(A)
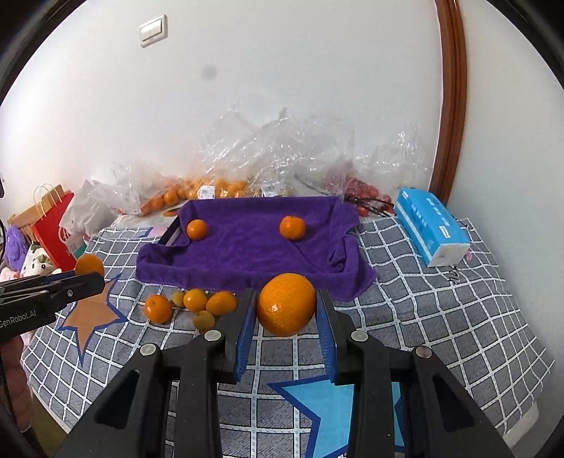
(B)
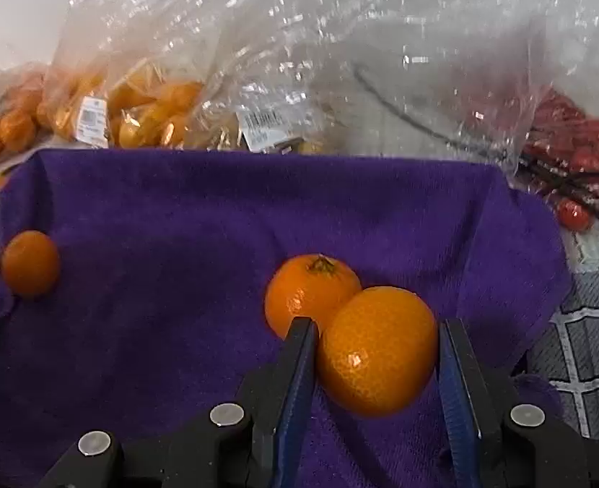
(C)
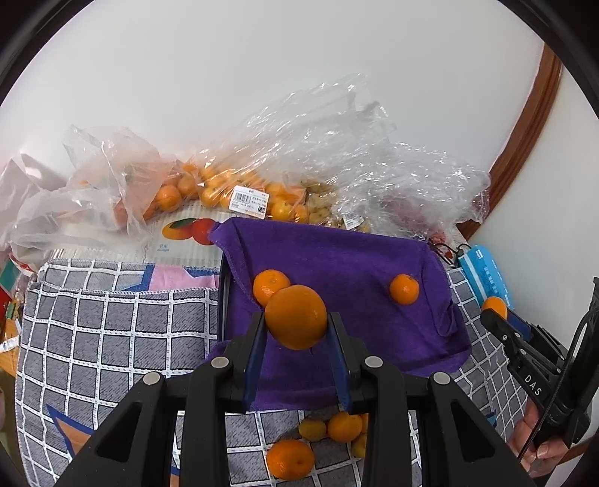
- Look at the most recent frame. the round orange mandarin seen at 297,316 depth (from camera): 4.1 in.
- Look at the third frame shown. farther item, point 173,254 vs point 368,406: Point 173,254.
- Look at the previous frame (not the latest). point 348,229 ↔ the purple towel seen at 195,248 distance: 3.5 in.
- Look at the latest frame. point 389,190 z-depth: 12.3 in.
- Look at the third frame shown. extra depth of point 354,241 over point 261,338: 8.8 in.
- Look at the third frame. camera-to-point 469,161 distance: 16.5 in.
